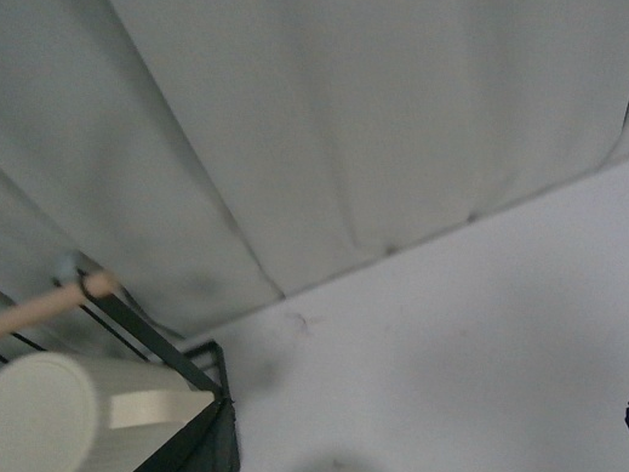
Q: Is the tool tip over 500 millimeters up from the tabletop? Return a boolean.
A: False.
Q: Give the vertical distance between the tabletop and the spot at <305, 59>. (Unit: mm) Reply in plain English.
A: It's 226 millimeters up.
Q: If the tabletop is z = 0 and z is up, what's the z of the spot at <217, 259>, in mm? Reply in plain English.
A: It's 97 millimeters up.
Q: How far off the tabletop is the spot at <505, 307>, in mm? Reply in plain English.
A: It's 0 millimeters up.
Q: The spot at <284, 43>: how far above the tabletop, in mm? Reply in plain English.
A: Its height is 239 millimeters.
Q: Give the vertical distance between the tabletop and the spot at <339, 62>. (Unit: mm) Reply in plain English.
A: It's 217 millimeters up.
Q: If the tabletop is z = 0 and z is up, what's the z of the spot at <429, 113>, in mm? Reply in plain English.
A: Its height is 156 millimeters.
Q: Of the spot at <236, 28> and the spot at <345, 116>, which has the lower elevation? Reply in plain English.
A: The spot at <345, 116> is lower.
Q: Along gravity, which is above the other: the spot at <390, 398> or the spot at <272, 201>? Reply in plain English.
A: The spot at <272, 201> is higher.
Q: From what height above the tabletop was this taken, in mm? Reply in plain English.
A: The camera is at 355 millimeters.
